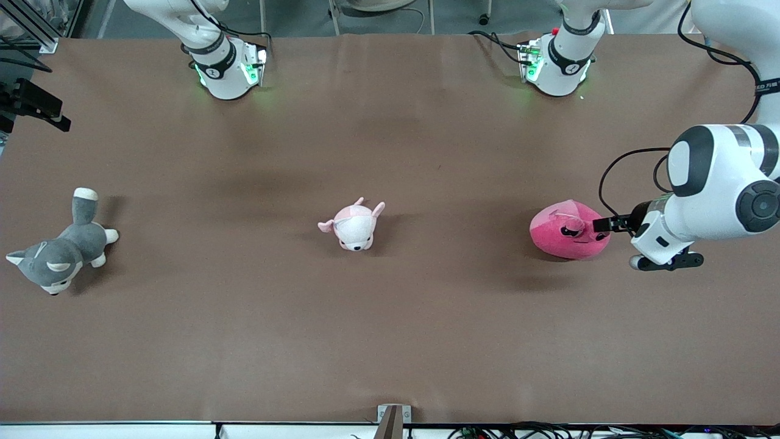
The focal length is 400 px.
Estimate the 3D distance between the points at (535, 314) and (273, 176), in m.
0.830
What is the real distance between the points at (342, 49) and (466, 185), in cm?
62.9
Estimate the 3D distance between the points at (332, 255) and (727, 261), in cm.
106.4
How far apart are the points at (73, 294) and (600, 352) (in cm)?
138.5
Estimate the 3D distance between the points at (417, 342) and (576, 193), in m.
0.622
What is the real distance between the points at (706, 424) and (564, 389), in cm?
32.7
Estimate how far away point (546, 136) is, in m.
1.229
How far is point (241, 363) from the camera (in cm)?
101.5
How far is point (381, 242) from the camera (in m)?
1.118
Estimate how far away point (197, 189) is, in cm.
118.7
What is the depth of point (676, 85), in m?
1.293
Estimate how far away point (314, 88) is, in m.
1.305
